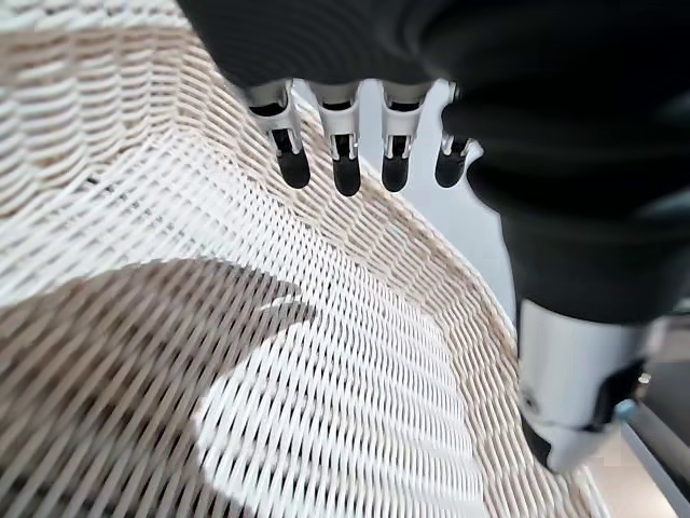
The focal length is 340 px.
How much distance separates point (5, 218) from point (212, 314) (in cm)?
7.4

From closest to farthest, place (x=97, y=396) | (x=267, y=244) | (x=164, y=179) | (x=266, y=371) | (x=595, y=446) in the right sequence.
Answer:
1. (x=595, y=446)
2. (x=97, y=396)
3. (x=266, y=371)
4. (x=164, y=179)
5. (x=267, y=244)

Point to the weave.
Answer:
(325, 378)

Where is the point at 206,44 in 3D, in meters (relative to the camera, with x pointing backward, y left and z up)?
(-0.073, 0.031, 0.051)

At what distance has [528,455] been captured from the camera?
0.209m

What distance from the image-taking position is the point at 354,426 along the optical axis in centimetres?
16.5

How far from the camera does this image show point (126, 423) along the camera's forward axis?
102 mm

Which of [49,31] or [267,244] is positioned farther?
[267,244]

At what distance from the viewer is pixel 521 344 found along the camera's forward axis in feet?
0.238

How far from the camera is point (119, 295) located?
4.84 inches

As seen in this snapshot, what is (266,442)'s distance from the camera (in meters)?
0.129

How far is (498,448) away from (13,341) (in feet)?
0.808

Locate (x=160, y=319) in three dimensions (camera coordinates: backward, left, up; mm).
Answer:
(-128, 73, -16)

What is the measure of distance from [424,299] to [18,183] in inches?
10.38

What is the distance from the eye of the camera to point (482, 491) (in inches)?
8.11

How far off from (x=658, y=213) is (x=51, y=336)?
5.72 inches

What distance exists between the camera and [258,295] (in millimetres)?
174

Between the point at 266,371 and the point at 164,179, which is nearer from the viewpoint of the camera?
the point at 266,371
